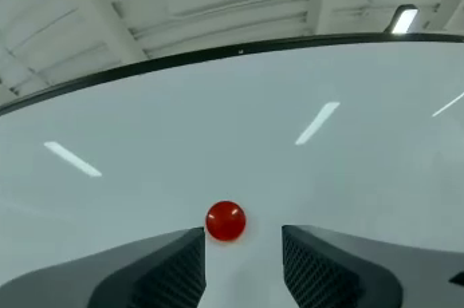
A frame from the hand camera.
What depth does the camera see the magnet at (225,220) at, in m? I'd say 0.142 metres.
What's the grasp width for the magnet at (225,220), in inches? Around 1.2 inches, I'd say.
